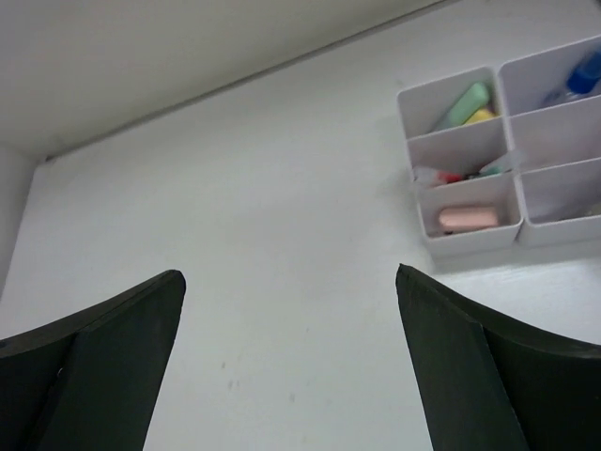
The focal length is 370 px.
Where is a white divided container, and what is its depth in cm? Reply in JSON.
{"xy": [541, 199], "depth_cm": 39.5}
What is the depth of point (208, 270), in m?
0.564
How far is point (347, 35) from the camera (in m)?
0.637
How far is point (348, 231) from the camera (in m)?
0.498
